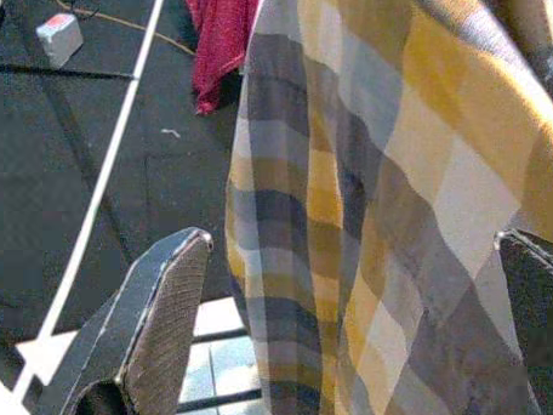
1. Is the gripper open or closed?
The gripper is open.
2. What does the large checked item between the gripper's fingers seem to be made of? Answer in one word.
Fabric
3. Depth order question: does point <539, 24> come after point <107, 310> going away from the camera? (yes/no)
Yes.
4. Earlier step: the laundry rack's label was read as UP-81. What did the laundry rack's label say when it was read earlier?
It said UP-81
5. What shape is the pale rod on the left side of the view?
Long, thin and straight
6. Now determine: point <147, 386> or point <290, 348>, which is farther from the camera?
point <290, 348>
7. What's the camera's distance to the plaid shirt at pixel <410, 204> in inches?
7.5
